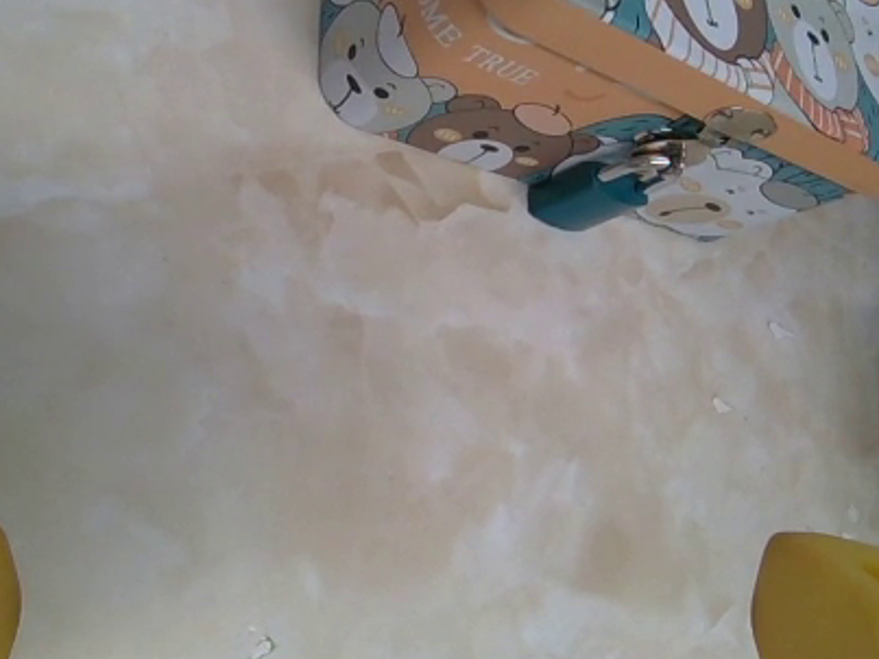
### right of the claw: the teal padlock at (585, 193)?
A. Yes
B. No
A.

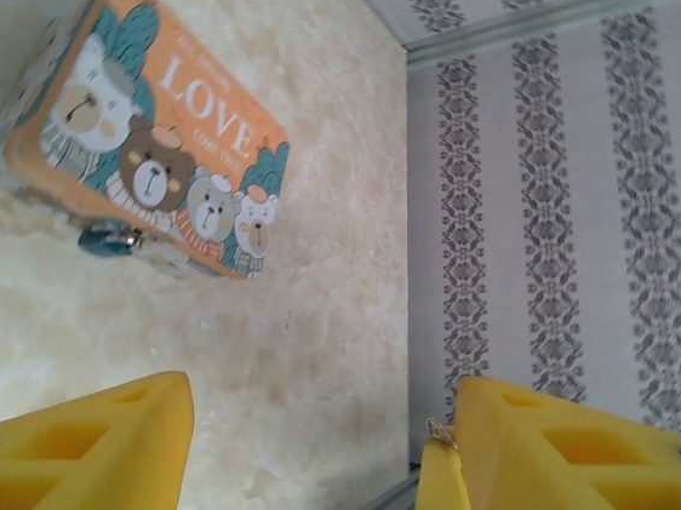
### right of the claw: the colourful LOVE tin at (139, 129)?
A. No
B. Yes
A.

